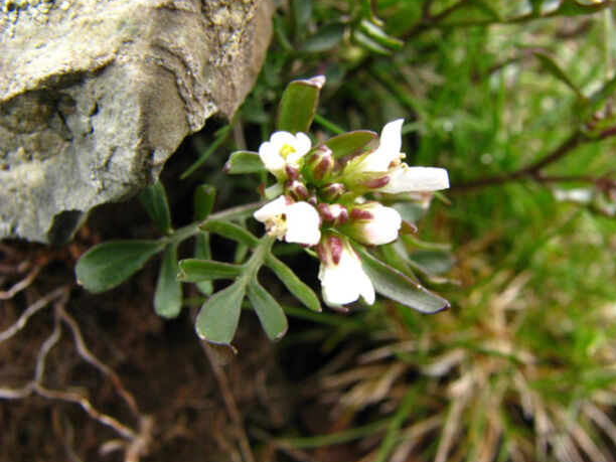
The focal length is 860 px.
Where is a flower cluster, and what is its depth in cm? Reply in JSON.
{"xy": [339, 203], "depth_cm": 6.8}
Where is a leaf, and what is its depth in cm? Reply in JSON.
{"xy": [400, 286], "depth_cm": 6.8}
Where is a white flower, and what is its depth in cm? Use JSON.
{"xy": [394, 168], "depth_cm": 6.7}
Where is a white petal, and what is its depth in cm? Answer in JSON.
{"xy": [417, 180], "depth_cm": 6.8}
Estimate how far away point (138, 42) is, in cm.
6.5
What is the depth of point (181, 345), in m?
0.093
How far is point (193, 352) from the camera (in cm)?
9.3
